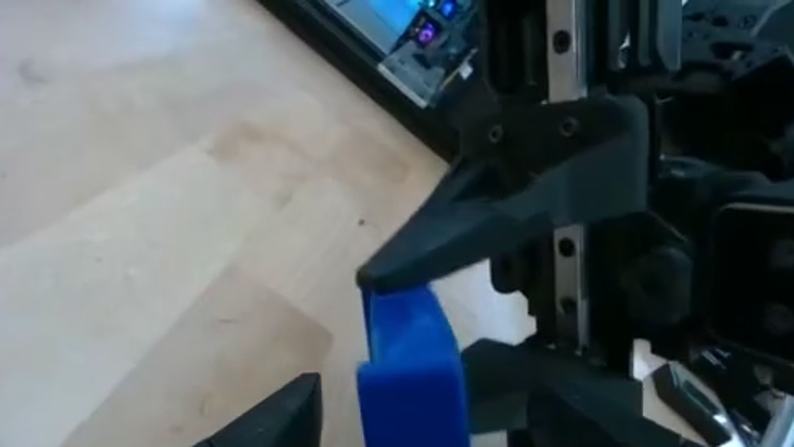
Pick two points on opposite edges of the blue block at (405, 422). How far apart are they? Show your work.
Actual span ~ 1.6 cm
Edges: (362, 428), (467, 415)
Span in pixels = sqrt((467 - 362)**2 + (428 - 415)**2) = 106 px
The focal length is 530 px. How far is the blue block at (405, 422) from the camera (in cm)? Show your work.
Depth = focal length * actual span / span in pixels = 530 * 1.6 / 106 = 8.0 cm
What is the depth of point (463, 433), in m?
0.083
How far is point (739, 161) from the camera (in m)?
0.182
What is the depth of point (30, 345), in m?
0.126
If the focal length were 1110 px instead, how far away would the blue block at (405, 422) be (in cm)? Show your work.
Depth = focal length * actual span / span in pixels = 1110 * 1.6 / 106 = 16.8 cm
